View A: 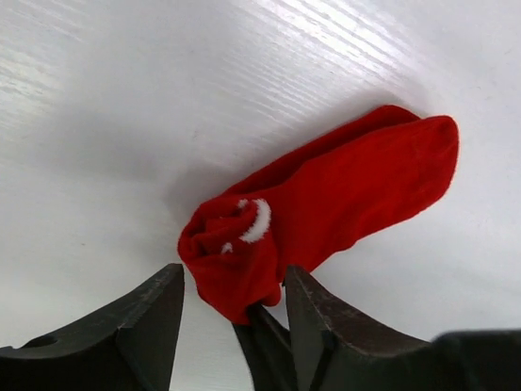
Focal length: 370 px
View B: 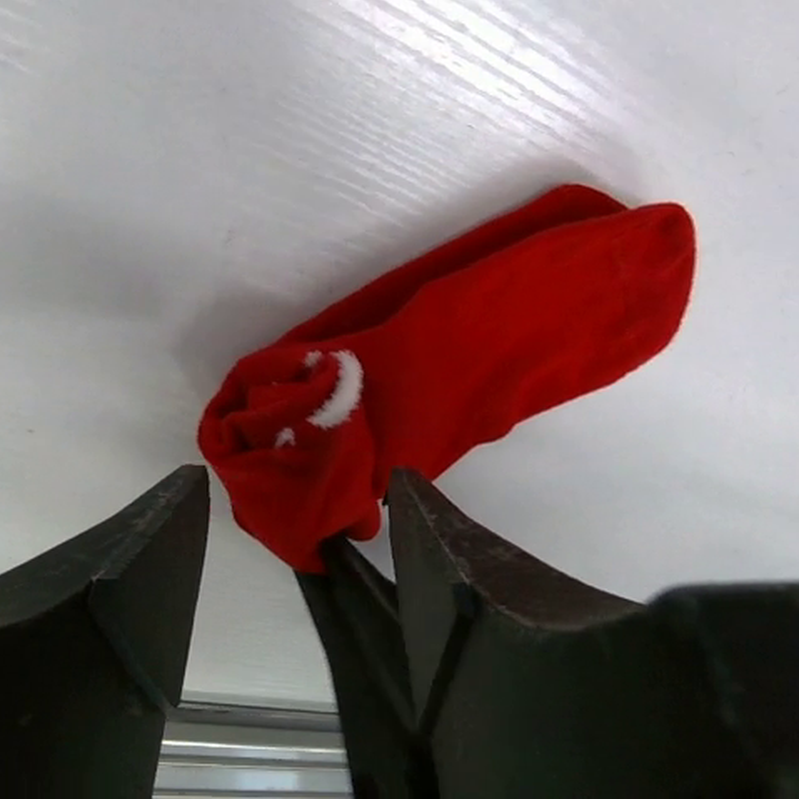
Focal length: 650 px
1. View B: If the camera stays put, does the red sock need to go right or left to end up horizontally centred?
left
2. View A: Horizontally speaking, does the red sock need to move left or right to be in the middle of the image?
left
